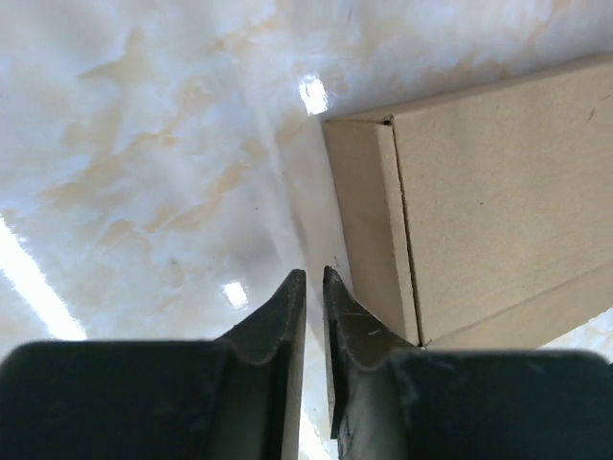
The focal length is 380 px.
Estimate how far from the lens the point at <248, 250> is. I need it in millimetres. 170 millimeters
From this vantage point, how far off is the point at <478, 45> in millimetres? 181 millimeters
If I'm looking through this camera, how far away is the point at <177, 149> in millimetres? 148 millimeters
